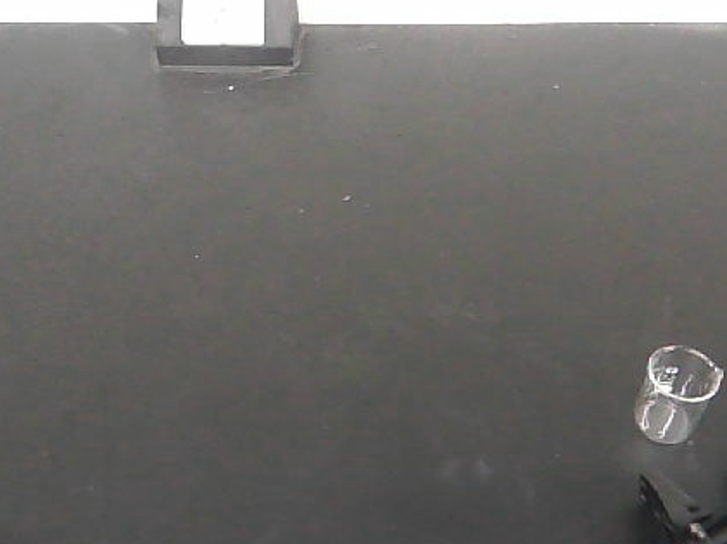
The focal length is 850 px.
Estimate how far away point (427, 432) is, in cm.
62.4
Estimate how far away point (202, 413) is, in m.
0.629
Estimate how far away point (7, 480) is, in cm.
59.4
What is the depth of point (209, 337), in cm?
67.7
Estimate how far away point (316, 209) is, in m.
0.773
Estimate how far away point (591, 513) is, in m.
0.579
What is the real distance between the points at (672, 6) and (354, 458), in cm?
70.6
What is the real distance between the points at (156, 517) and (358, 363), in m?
0.189
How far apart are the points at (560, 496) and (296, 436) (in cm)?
19.3
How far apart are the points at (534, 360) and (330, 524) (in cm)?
20.9
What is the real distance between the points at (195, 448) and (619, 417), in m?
0.311
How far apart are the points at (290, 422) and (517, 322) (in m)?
0.203
